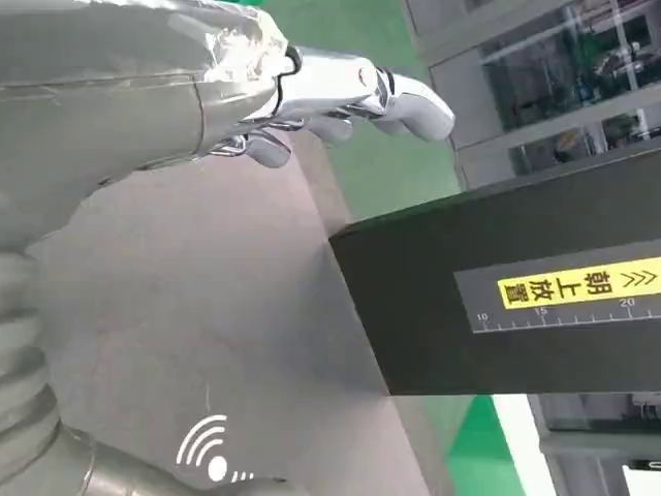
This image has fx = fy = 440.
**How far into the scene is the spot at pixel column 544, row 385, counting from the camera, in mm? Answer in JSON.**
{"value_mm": 289}

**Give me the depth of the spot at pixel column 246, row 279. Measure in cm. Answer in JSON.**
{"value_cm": 27.2}

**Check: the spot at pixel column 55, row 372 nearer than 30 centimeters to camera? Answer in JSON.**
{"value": true}

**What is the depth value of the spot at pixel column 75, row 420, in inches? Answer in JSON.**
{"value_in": 7.2}

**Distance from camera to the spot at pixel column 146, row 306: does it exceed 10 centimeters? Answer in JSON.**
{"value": true}

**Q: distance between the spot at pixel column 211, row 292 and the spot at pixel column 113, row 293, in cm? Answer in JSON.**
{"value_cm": 5.6}

